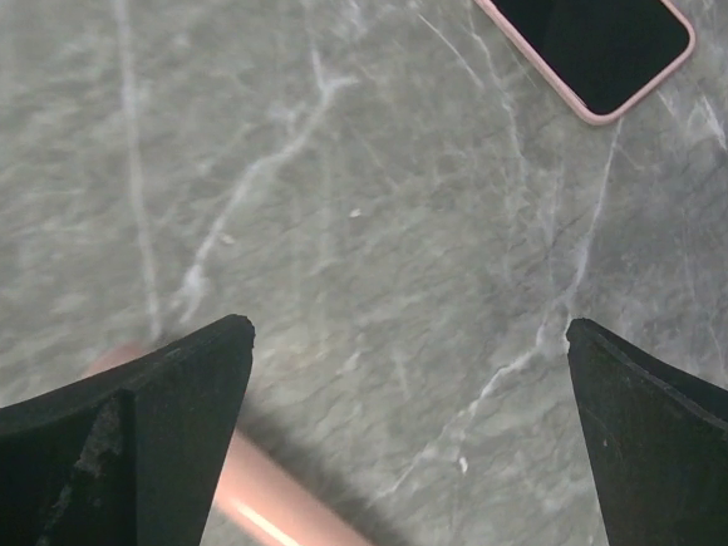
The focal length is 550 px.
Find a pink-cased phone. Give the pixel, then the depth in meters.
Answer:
[570, 25], 0.283 meters

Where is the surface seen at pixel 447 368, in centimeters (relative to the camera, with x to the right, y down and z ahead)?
(4.7, 5.3, 30.3)

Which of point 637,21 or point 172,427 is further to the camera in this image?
point 637,21

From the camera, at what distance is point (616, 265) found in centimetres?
28.8

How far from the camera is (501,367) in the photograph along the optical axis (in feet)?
0.97

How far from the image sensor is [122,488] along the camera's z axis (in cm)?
9.5

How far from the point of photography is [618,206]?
0.946 ft

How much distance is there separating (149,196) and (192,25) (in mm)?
106

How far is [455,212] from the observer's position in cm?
30.5

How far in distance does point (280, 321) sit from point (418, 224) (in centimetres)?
9.7

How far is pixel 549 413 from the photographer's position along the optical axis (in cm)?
29.2

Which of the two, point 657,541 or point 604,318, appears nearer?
point 657,541

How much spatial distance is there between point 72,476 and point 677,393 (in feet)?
0.31

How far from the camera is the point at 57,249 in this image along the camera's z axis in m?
0.35

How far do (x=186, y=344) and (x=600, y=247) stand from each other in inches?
9.38

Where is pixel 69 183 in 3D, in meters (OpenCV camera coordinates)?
(-0.175, -0.054, 0.347)

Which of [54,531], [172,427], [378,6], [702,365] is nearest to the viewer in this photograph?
[54,531]

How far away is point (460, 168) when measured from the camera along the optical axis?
305 millimetres
